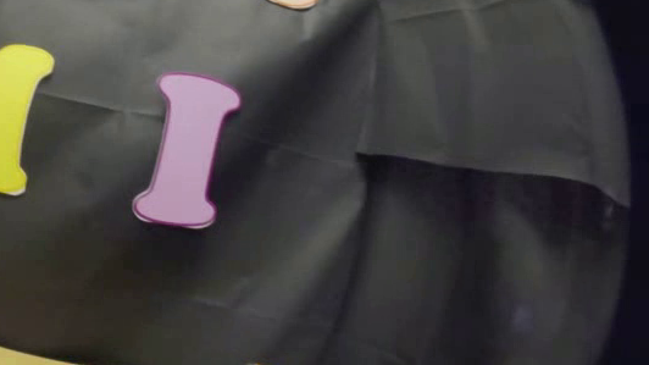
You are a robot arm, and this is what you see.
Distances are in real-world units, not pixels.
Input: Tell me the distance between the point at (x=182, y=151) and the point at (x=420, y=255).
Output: As the crow flies, the point at (x=182, y=151) to the point at (x=420, y=255) is 59.0 cm.
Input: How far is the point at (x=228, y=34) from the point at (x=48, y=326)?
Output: Between the point at (x=228, y=34) and the point at (x=48, y=326), the distance is 80.6 cm.
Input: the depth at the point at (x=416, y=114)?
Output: From the look of it, the point at (x=416, y=114) is 94.7 cm from the camera.
